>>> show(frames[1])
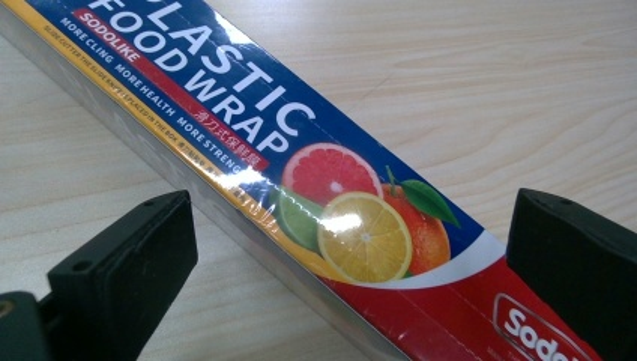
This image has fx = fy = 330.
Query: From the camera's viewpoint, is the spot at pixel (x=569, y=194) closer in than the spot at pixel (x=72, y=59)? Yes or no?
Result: No.
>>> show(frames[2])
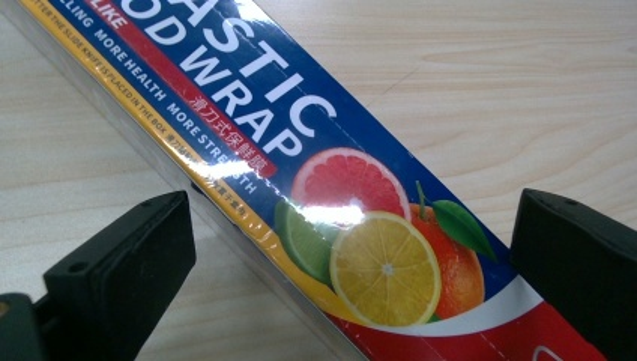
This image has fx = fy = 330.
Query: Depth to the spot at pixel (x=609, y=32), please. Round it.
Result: 24 cm.
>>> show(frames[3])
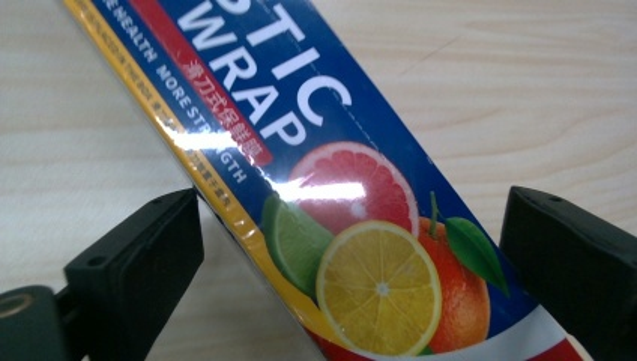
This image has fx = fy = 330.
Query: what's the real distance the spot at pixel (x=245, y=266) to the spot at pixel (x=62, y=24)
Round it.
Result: About 11 cm, straight-line.
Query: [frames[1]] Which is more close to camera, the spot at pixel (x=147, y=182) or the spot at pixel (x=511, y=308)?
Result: Going with the spot at pixel (x=511, y=308).
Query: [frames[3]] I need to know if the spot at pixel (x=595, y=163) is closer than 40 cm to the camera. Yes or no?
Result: Yes.
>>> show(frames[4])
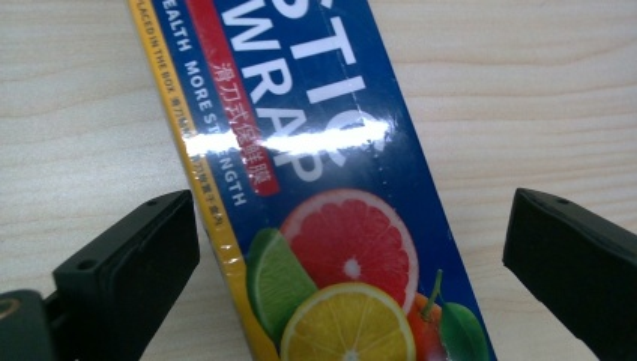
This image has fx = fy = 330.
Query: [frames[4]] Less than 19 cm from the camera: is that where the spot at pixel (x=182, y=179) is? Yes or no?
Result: Yes.
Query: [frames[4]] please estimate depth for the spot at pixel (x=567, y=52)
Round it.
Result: Around 15 cm.
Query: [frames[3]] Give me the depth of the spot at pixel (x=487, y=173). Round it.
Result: 15 cm or so.
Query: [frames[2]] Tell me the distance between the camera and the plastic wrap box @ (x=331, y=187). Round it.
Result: About 9 cm.
